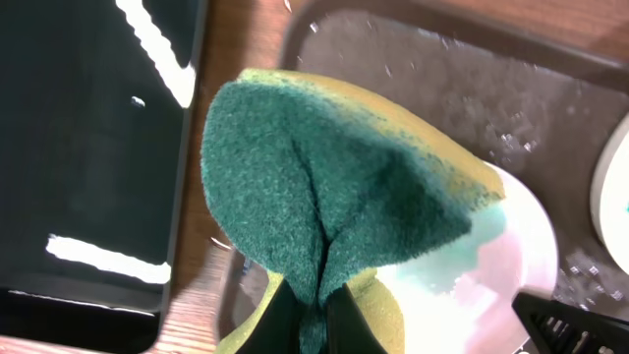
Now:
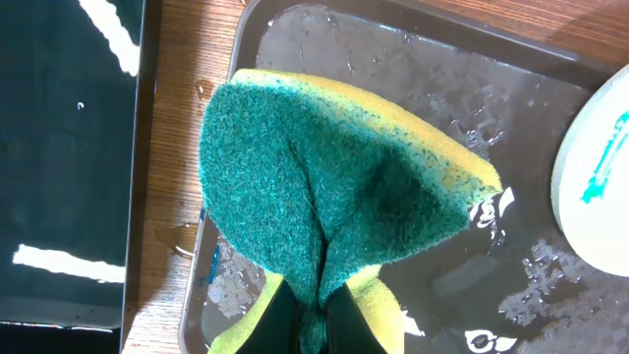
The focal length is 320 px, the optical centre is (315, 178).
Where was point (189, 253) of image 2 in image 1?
[225, 245]
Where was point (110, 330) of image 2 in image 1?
[151, 314]
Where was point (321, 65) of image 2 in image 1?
[360, 68]
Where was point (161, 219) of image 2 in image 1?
[203, 213]
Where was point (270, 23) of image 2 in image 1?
[314, 28]
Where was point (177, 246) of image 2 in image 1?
[214, 238]
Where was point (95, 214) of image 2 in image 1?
[142, 204]
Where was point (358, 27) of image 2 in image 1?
[397, 32]
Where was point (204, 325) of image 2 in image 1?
[236, 316]
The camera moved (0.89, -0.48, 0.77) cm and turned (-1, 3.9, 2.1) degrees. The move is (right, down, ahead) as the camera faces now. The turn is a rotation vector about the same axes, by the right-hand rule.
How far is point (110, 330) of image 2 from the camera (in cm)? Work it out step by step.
In image 1: (151, 314)
Lens distortion: small
Without the rotation = (151, 314) rotated by (1, -3.9, -2.1) degrees = (129, 319)
Parallax in x = 129 − 110 = 19 px
Pixels from centre = 129 − 315 = -186 px
Depth = (focal length × move right − pixels from centre × move ahead) ÷ parallax = (320 × 0.89 − (-186) × 0.77) ÷ 19 = (284.8 − (-143.22)) ÷ 19 = 428.02 ÷ 19 = 22.5 cm
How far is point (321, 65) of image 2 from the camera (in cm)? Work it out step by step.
In image 1: (360, 68)
Lens distortion: small
Without the rotation = (360, 68) rotated by (1, -3.9, -2.1) degrees = (334, 61)
Parallax in x = 334 − 321 = 13 px
Pixels from centre = 334 − 315 = 19 px
Depth = (focal length × move right − pixels from centre × move ahead) ÷ parallax = (320 × 0.89 − 19 × 0.77) ÷ 13 = (284.8 − 14.63) ÷ 13 = 270.17 ÷ 13 = 20.8 cm
